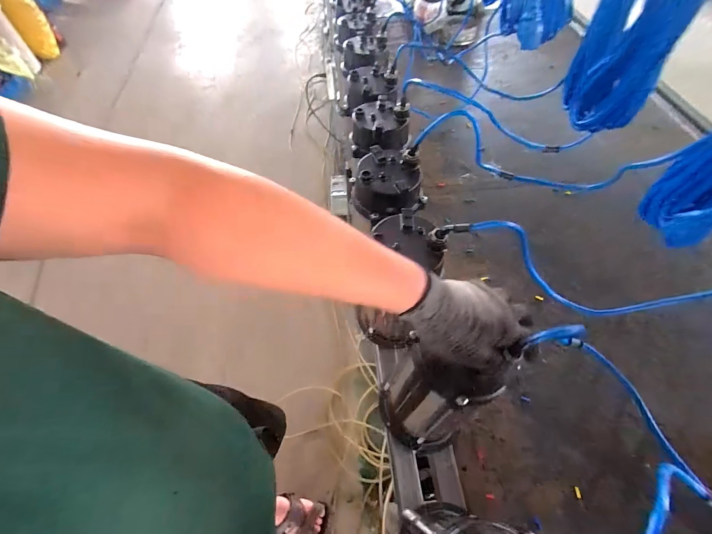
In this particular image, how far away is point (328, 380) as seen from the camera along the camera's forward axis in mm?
1221

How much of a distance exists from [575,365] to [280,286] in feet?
2.055

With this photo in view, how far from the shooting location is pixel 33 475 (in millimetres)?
176

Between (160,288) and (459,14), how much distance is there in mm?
1508

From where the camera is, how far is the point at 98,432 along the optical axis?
21.3cm

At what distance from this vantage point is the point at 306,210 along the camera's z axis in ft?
0.975

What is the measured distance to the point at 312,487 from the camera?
116.5 centimetres

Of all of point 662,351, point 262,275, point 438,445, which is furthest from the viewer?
point 662,351

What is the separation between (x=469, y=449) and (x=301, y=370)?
2.547 ft

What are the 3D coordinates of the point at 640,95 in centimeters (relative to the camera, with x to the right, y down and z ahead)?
(40.6, -24.5, 47.7)

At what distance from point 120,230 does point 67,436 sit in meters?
0.135

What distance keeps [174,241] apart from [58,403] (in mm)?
126

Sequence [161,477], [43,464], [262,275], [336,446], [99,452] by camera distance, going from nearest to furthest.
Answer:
[43,464] < [99,452] < [161,477] < [262,275] < [336,446]

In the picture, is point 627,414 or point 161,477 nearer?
point 161,477

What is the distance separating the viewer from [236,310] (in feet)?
3.909

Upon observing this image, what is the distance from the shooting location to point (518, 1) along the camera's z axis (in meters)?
0.708

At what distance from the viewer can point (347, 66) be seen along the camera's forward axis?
83.4cm

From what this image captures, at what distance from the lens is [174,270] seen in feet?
3.638

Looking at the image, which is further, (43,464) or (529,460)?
(529,460)

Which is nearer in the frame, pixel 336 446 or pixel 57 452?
pixel 57 452

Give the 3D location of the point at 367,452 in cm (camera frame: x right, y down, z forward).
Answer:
(4.2, 68.4, 122.6)

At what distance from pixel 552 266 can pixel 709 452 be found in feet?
1.577

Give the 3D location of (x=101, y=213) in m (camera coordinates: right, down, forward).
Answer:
(-0.175, -0.037, 0.228)
